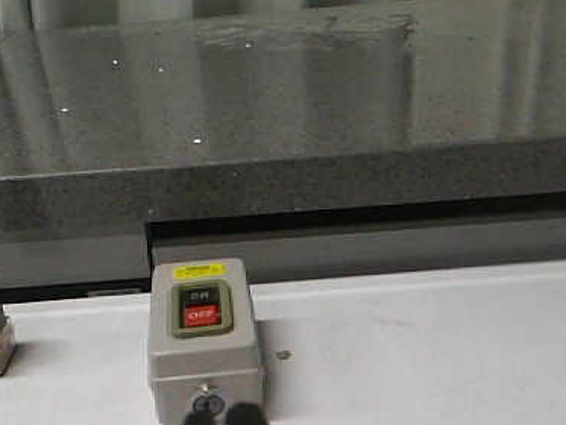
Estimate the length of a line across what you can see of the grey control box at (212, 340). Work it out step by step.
Real size ≈ 5.6 cm
Opposite edges: (147, 346), (256, 337)
Size in the image = √((256 − 147)² + (346 − 337)²) = 109 px
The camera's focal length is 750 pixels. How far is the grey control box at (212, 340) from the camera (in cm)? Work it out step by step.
Depth = focal length × real size / size in the image = 750 × 5.6 / 109 = 38.5 cm
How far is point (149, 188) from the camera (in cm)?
49.0
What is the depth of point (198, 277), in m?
0.439
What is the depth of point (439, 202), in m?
0.521
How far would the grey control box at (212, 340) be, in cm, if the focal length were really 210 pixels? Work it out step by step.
Depth = focal length × real size / size in the image = 210 × 5.6 / 109 = 10.8 cm
